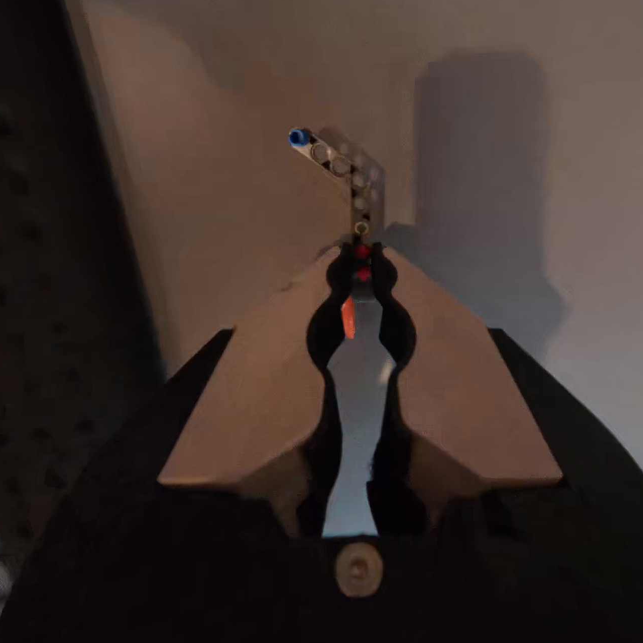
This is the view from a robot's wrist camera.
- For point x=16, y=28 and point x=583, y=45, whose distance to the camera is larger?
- Point x=16, y=28.
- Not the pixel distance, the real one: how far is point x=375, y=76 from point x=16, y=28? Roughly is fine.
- 14 cm.
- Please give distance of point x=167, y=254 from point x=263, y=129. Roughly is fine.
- 7 cm.
